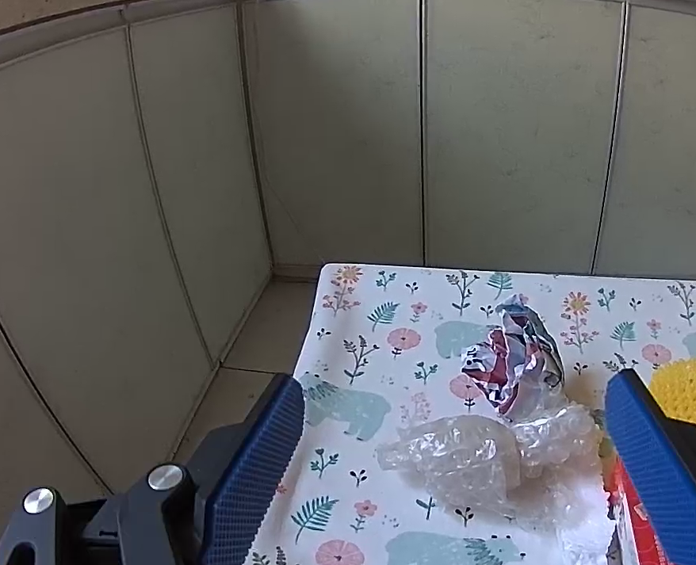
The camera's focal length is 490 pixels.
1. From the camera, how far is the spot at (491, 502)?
Looks like 0.211 m.
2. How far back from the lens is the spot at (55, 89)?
It's about 0.493 m away.
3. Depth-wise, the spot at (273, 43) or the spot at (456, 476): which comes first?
The spot at (456, 476), by the look of it.
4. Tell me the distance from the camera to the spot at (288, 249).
Somewhere near 1.222 m.
